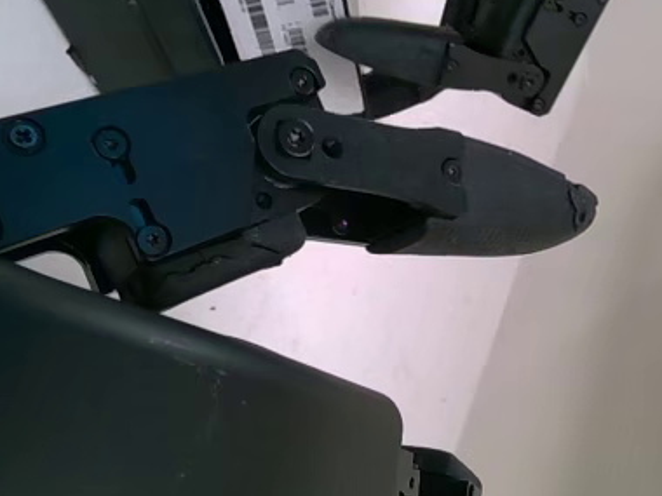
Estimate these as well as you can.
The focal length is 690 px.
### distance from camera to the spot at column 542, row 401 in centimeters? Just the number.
99.4

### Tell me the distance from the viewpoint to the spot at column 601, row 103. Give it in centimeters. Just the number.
125.1

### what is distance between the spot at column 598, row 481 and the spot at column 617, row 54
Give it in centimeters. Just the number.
81.0

